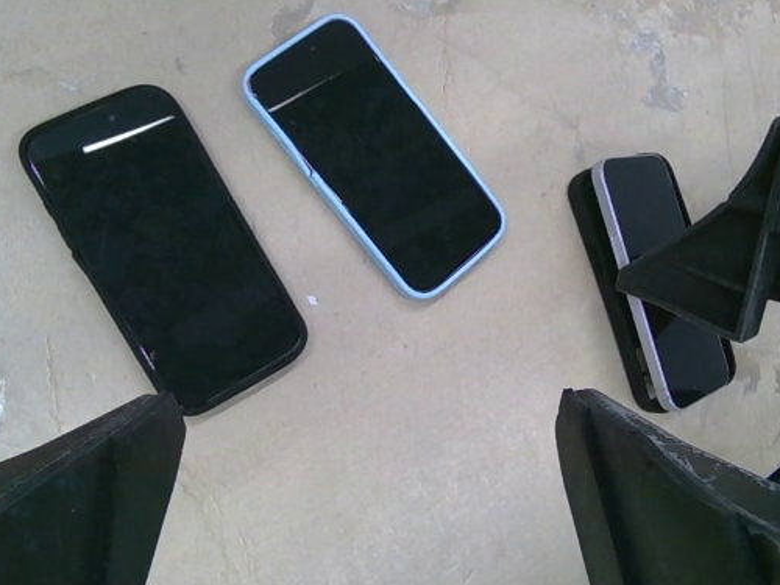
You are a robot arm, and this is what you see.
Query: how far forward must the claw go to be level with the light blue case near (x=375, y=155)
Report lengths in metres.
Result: The light blue case near (x=375, y=155): 0.210 m.
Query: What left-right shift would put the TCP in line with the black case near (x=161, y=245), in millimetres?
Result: 106 mm to the left or so.
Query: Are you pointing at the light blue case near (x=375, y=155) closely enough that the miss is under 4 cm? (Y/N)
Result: N.
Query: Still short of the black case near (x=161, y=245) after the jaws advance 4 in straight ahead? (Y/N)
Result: Y.
